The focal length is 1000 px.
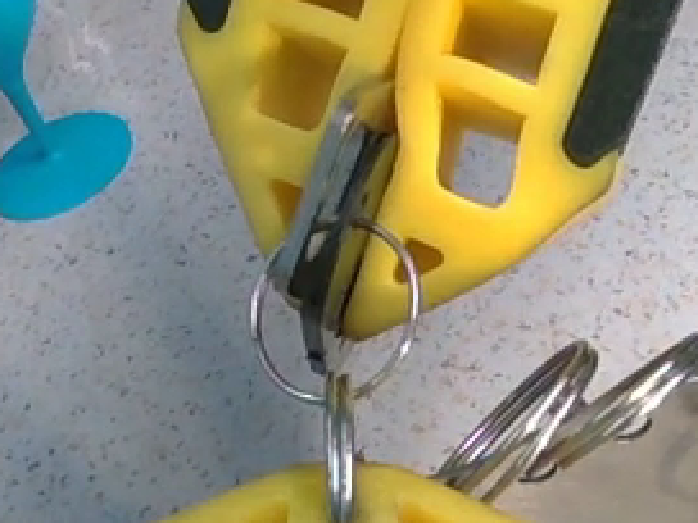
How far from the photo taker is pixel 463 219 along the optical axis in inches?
4.25

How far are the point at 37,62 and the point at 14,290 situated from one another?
181mm

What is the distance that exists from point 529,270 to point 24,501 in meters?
0.19

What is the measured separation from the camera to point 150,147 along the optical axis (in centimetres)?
46.9

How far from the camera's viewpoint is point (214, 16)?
0.11 metres

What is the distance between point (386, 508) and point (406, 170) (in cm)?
3.9

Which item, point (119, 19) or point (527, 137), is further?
point (119, 19)

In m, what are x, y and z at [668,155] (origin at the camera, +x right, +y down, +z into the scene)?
(0.120, -0.040, 0.375)

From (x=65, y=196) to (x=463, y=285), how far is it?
375 millimetres

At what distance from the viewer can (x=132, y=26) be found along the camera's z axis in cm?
55.1

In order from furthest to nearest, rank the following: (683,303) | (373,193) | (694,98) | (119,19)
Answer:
(119,19) → (694,98) → (683,303) → (373,193)

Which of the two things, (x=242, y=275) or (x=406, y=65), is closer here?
(x=406, y=65)

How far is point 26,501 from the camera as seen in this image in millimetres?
348

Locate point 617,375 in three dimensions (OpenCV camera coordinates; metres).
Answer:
(0.084, 0.035, 0.319)

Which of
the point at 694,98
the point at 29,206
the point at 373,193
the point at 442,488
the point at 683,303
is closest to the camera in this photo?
the point at 442,488

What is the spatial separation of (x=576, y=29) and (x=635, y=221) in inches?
10.74

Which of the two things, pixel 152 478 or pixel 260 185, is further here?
pixel 152 478

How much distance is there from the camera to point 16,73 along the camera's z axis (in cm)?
43.3

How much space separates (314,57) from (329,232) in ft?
0.07

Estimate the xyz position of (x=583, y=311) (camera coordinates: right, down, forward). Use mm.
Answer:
(78, 16, 338)

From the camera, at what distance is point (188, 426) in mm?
351

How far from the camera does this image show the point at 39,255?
436 mm

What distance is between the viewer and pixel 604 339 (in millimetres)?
329
